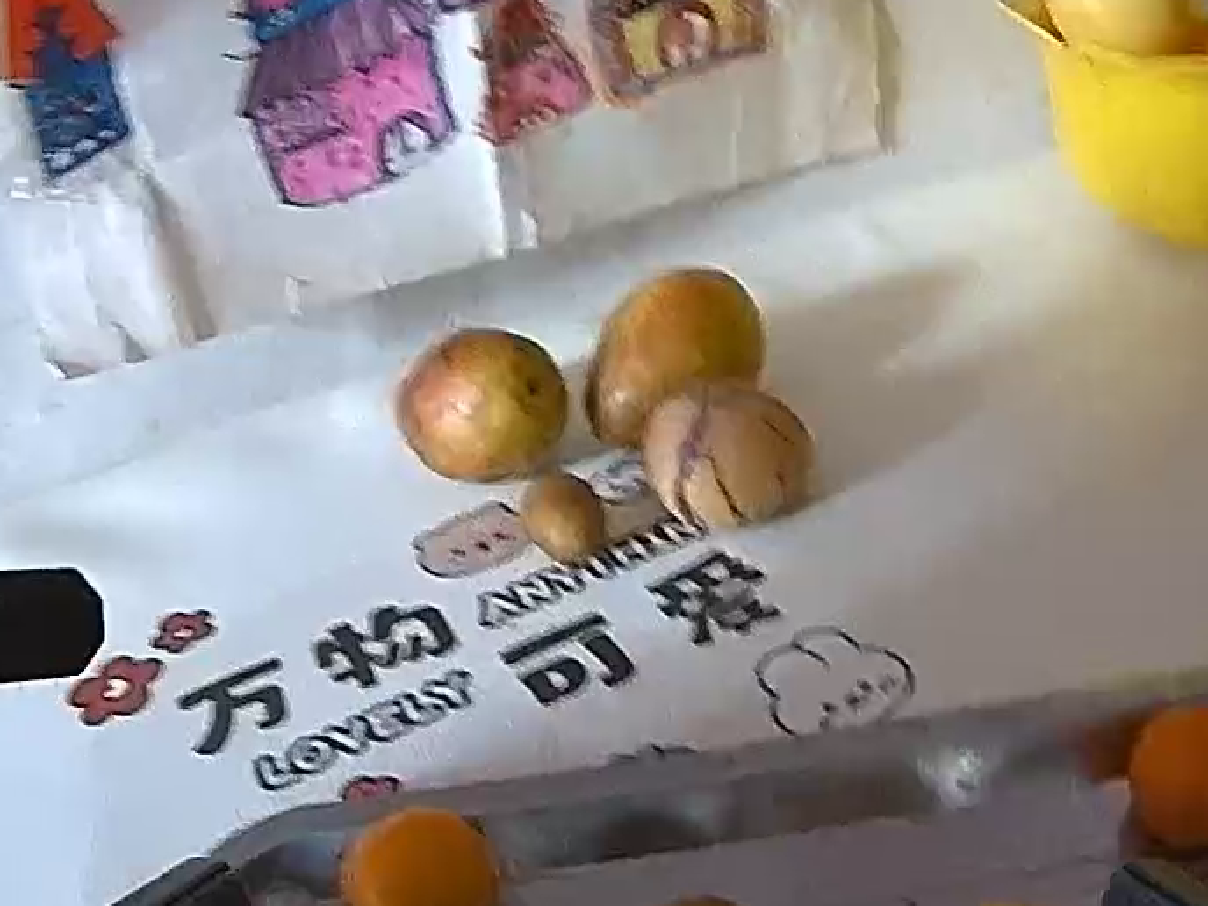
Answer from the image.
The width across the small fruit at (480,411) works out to 0.057 meters.
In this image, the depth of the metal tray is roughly 0.309 meters.
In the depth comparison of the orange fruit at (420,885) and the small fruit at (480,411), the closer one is the orange fruit.
